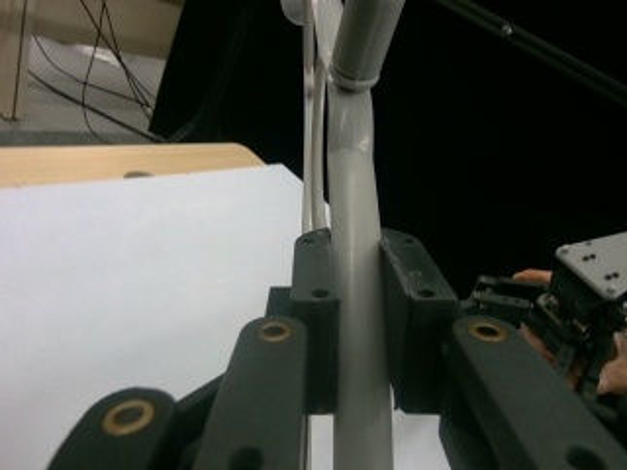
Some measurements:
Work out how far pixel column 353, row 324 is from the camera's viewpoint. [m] That's 0.093 meters.
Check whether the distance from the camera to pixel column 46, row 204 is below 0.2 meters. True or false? False.
